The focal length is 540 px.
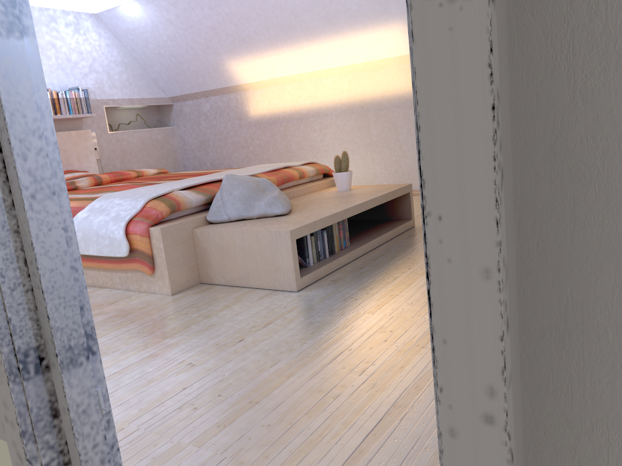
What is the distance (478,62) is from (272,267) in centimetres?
224

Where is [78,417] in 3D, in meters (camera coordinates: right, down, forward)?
(-0.50, 0.39, 1.15)

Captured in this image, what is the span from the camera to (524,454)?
27.4 inches

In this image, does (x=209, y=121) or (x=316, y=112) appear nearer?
(x=316, y=112)

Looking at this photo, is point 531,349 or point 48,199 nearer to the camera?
point 531,349

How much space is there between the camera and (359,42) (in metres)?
4.98

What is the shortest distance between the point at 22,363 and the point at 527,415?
0.94 metres

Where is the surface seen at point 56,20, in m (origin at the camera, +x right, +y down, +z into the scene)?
(-2.56, -2.14, 5.42)

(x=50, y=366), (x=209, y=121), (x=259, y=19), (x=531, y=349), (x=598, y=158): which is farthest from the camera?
(x=209, y=121)

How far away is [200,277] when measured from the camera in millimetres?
2939

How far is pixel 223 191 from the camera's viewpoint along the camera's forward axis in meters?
3.11

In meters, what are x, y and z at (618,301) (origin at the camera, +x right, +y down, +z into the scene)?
(0.34, 0.08, 0.60)

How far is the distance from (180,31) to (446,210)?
18.7ft

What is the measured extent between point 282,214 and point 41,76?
6.37 feet

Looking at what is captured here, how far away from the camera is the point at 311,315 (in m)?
2.26

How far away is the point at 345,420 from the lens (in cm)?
144

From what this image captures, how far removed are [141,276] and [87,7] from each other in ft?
13.6

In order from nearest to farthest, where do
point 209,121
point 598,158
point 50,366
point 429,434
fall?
point 598,158, point 50,366, point 429,434, point 209,121

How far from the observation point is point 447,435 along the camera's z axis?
0.55 meters

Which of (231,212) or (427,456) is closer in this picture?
(427,456)

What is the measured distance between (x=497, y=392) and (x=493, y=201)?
0.60 ft

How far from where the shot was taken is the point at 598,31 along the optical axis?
1.80 feet

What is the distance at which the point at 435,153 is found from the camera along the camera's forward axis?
1.61 ft
